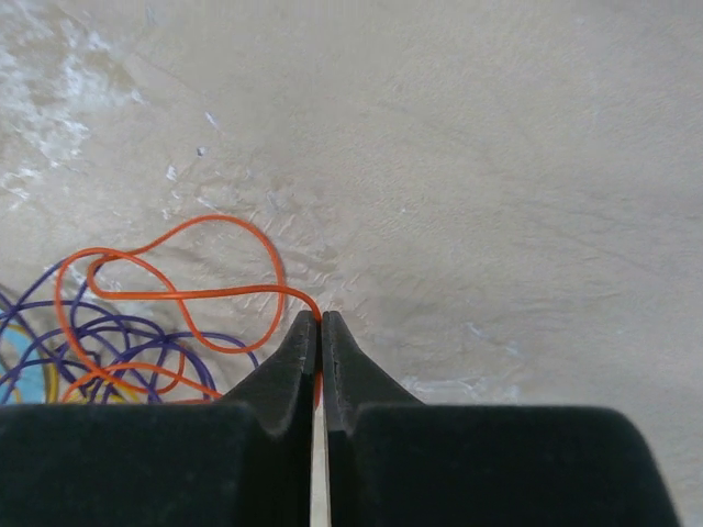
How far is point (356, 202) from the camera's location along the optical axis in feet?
0.615

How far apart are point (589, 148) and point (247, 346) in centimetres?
15.6

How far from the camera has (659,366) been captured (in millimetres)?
202

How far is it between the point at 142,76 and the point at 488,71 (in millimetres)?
133

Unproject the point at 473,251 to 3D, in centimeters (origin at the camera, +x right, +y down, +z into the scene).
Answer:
(4.8, -0.5, 19.3)

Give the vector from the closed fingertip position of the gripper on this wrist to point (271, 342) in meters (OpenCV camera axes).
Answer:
(-0.022, 0.014, 0.040)

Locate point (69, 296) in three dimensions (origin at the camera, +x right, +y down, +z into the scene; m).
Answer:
(-0.111, 0.013, 0.181)

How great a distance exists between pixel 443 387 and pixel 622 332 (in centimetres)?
7.7

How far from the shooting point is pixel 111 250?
18.1 cm

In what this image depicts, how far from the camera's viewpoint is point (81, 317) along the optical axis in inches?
7.16

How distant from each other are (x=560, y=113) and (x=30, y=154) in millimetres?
207

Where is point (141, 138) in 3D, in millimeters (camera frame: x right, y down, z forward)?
(-81, -48, 179)

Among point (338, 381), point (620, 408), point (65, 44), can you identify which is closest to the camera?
point (338, 381)

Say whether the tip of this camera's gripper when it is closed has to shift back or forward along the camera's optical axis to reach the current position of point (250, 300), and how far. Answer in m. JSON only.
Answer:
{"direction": "forward", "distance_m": 0.038}

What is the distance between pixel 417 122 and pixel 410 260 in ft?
0.176

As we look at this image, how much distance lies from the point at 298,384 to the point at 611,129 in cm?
17.2

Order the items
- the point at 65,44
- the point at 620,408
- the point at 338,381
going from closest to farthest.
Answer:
the point at 338,381 < the point at 65,44 < the point at 620,408

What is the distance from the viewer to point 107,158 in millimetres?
179

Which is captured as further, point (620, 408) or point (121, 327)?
point (620, 408)

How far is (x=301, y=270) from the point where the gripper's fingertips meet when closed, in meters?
0.043

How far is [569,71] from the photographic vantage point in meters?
0.190

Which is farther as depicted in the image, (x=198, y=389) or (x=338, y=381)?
(x=198, y=389)

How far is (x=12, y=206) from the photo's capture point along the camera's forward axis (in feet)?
0.581

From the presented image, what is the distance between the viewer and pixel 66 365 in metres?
0.181

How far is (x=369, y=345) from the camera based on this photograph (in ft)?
0.631

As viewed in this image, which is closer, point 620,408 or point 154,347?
point 154,347

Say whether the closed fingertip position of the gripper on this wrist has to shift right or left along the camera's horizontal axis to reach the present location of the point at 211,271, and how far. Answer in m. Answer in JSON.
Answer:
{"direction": "left", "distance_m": 0.045}
